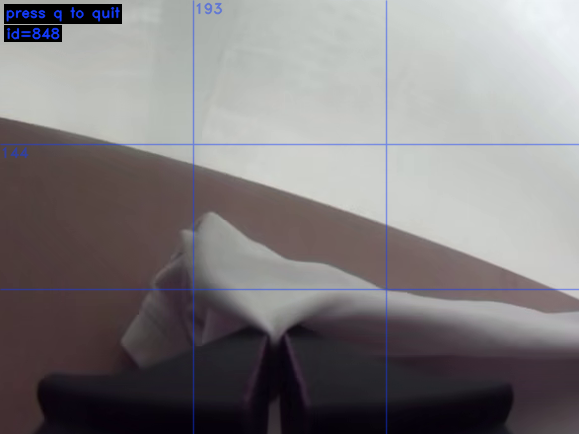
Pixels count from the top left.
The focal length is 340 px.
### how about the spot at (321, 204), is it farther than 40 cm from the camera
no

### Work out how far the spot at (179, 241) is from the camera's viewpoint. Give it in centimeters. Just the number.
20.8

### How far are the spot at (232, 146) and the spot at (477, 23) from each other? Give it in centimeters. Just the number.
29.5

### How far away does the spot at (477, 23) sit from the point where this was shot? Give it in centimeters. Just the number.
24.3

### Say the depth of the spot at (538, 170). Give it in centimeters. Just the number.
36.7

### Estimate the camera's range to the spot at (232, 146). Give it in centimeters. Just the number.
38.1

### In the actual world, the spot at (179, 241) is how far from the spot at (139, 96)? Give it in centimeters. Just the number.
21.5

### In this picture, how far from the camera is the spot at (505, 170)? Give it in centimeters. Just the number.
37.6

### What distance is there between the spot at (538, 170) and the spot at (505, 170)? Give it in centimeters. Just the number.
5.5

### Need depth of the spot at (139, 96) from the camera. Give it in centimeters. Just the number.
33.1

